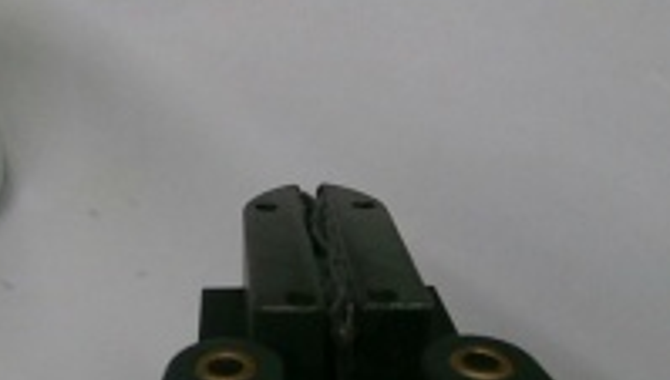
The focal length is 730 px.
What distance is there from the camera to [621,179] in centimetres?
18.4

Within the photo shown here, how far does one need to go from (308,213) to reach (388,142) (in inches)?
3.39

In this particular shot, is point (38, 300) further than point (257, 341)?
Yes

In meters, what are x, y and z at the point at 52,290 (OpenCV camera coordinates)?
(-0.069, 0.025, 0.171)

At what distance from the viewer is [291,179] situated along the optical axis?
0.185m

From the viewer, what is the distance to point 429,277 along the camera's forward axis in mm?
173

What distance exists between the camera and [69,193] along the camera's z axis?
0.184m

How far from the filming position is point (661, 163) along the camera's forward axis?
18.6cm

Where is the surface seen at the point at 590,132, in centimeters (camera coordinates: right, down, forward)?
(6.3, -1.4, 19.1)

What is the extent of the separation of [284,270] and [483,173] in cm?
11.0

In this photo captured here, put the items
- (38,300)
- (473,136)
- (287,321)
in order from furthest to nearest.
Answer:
1. (473,136)
2. (38,300)
3. (287,321)

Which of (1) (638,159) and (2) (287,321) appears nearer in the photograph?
(2) (287,321)

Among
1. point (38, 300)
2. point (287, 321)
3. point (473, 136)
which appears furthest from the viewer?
point (473, 136)

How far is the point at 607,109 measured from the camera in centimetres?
19.4

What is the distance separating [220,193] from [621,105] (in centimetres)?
10.3

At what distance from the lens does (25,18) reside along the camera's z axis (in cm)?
21.2

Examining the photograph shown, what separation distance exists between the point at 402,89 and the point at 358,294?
0.126 meters

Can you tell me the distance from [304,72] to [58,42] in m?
0.074

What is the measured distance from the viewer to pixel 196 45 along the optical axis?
0.206m

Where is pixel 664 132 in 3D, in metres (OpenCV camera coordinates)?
(0.080, -0.014, 0.191)

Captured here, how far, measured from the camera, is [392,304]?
7.7 centimetres

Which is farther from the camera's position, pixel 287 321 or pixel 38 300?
pixel 38 300
